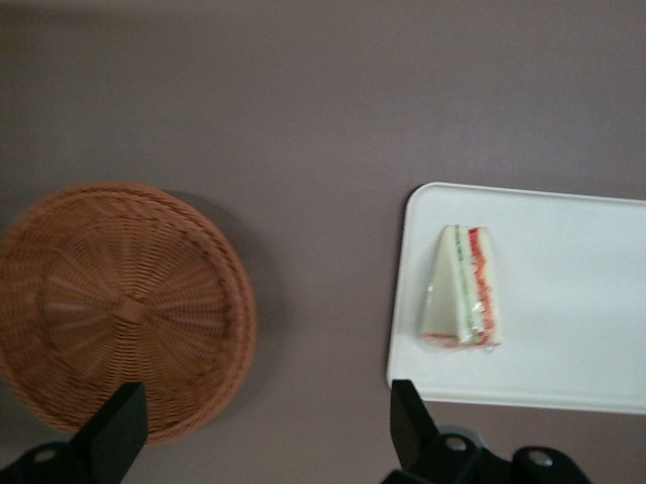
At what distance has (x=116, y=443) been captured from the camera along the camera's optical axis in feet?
0.389

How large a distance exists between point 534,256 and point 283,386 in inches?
13.41

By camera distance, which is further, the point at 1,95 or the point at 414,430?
the point at 1,95

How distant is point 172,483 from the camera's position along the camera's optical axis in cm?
52.7

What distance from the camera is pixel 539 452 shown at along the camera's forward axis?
9.8 cm

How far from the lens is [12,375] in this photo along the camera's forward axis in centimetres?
45.6

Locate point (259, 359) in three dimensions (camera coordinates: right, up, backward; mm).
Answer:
(-77, -143, -508)

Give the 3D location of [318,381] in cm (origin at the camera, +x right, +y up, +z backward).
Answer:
(-0.6, -17.2, -51.3)

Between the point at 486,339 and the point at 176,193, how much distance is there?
0.398 metres

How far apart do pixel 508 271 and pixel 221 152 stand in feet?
1.192

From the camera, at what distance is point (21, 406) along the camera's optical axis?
50.8 cm

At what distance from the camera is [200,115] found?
1.542 feet

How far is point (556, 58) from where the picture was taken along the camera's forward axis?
470 mm

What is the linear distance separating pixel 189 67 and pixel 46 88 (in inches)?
6.28

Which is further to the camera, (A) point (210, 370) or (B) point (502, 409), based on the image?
(B) point (502, 409)

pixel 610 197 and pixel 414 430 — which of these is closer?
pixel 414 430

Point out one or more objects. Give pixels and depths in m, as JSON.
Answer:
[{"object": "sandwich", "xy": [462, 290], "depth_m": 0.490}, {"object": "basket", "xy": [117, 306], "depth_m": 0.488}, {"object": "tray", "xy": [579, 306], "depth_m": 0.506}]

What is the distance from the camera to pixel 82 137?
0.470 metres
